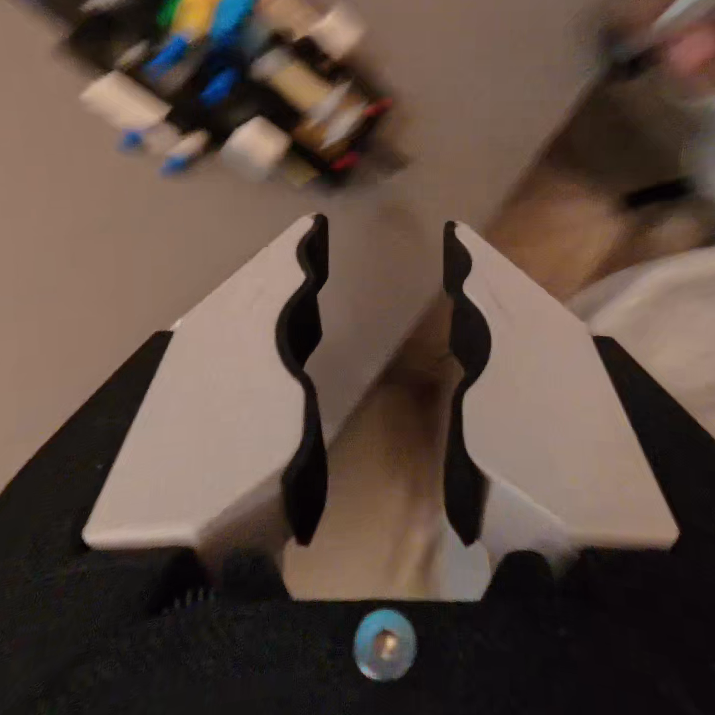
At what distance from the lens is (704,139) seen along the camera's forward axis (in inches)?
10.86

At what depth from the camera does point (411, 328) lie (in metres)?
0.242

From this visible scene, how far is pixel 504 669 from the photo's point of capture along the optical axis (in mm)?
53

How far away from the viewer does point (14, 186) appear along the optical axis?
0.592 feet

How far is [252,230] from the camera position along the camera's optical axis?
211 millimetres

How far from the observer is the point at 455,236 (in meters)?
0.124

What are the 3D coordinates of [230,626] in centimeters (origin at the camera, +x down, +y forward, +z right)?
(2.5, 5.7, -1.2)

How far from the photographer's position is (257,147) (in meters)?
0.170

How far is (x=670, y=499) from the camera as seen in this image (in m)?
0.068

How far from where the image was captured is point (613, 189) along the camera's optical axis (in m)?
0.333

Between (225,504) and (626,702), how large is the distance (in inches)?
1.83

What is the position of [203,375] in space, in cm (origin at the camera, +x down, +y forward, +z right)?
(0.2, 8.9, -2.4)

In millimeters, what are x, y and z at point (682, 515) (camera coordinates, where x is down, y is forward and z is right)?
(19, 67, 40)
